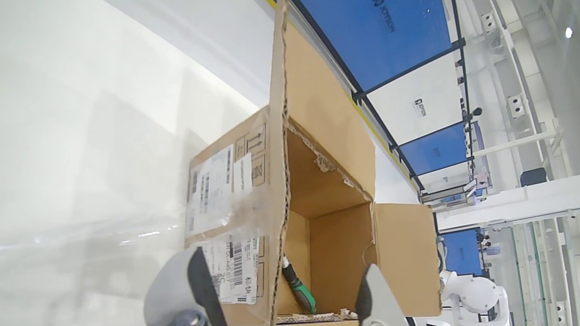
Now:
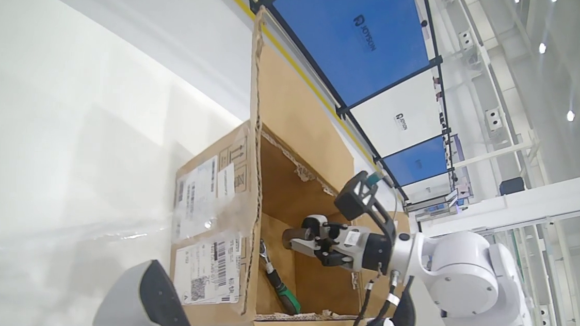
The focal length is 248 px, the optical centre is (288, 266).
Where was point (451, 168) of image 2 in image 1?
[470, 157]
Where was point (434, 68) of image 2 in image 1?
[456, 51]
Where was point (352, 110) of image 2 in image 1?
[368, 95]
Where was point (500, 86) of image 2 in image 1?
[523, 72]
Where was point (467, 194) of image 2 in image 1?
[486, 185]
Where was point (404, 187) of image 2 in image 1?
[421, 176]
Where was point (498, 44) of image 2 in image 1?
[522, 27]
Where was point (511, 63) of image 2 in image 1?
[535, 47]
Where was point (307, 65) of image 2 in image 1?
[323, 48]
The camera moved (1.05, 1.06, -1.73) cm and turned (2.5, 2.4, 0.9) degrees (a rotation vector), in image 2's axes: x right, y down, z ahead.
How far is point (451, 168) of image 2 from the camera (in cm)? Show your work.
Match in image 1: (470, 157)
Lens distortion: too large to triangulate
Depth by eye ≈ 402.3 cm
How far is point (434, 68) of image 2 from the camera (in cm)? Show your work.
Match in image 1: (456, 51)
Lens distortion: too large to triangulate
Depth by eye ≈ 229.1 cm
